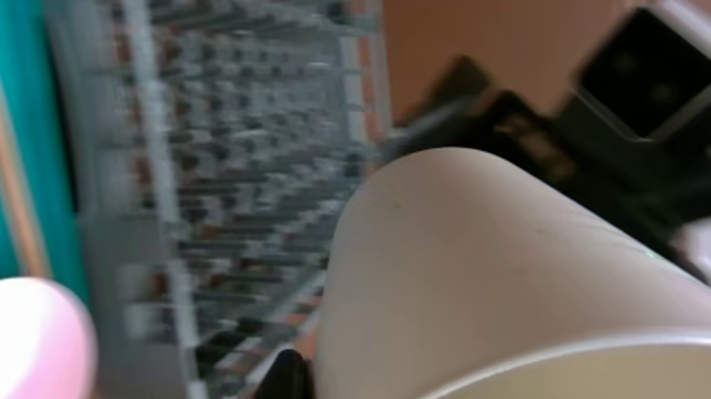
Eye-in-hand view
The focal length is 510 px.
In the real scene, the spot at pixel x=24, y=359 and the spot at pixel x=689, y=11 are separated by 41 centimetres, point to point.
Measured in 3D, the distance from the spot at pixel x=102, y=298 to the spot at pixel x=332, y=16 is 50 centimetres.
Seen from the camera, the spot at pixel x=689, y=11 lies at a depth of 21 centimetres.
The camera sees the spot at pixel x=119, y=181 at a depth of 35 centimetres.
In this image, the depth of the spot at pixel x=24, y=359 is roughly 32 centimetres.
In camera coordinates, the spot at pixel x=102, y=298 has a depth of 37 centimetres.
Given the spot at pixel x=332, y=16 and the spot at pixel x=38, y=7, the farther one from the lens is the spot at pixel x=332, y=16.
